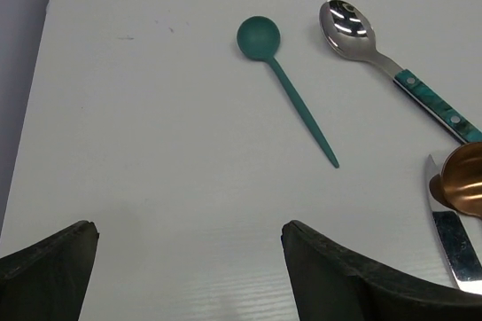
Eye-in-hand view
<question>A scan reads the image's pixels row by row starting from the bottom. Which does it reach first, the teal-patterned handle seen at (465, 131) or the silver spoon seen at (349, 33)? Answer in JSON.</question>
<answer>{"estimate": "the teal-patterned handle"}</answer>
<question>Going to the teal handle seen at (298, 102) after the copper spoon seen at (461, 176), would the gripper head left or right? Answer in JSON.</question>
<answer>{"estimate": "left"}</answer>
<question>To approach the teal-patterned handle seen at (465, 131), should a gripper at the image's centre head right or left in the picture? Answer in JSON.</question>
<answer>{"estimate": "right"}</answer>
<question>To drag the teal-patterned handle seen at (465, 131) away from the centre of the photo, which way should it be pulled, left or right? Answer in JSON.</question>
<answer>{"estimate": "right"}</answer>
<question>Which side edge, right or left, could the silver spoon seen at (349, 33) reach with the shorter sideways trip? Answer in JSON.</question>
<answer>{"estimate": "right"}</answer>
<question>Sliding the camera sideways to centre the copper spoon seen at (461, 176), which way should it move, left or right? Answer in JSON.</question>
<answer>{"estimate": "right"}</answer>
